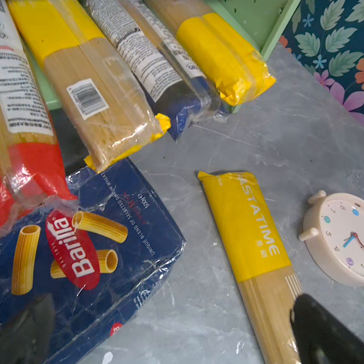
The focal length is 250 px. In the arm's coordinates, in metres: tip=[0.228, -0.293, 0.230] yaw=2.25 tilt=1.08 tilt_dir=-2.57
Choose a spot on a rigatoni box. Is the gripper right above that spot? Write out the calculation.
Rigatoni box: at (66, 250)
Where the gripper would land: (134, 337)
Offset right in the picture: about -0.075 m
Offset up in the picture: about 0.066 m
Picture right, in the arm's axes = (cos(yaw), sin(yaw)) = (cos(2.25), sin(2.25)) = (-0.628, 0.778)
Picture up, in the arm's axes = (-sin(yaw), cos(yaw)) = (-0.778, -0.628)
Move = offset right * picture right + offset up * picture up = -0.075 * (-0.628, 0.778) + 0.066 * (-0.778, -0.628) = (-0.004, -0.100) m
New position = tip + move = (0.228, -0.293) + (-0.004, -0.100) = (0.224, -0.393) m
Distance to move = sqrt((-0.004)^2 + (-0.100)^2) = 0.100 m
Lined up (within 0.02 m)? 0.100 >= 0.02, so no
